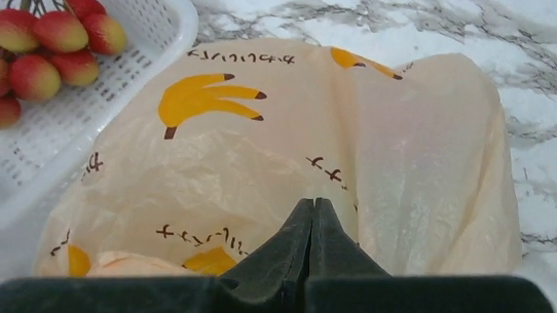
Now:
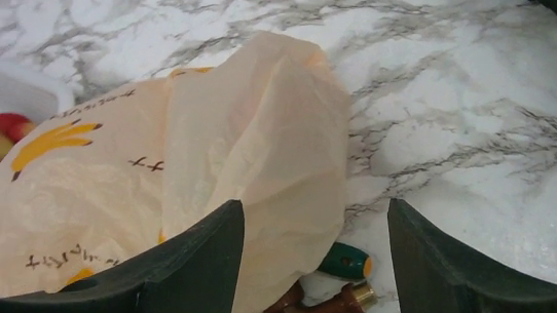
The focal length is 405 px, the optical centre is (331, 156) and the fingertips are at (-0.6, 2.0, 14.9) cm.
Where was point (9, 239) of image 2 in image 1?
[150, 205]
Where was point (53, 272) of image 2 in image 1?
[188, 248]
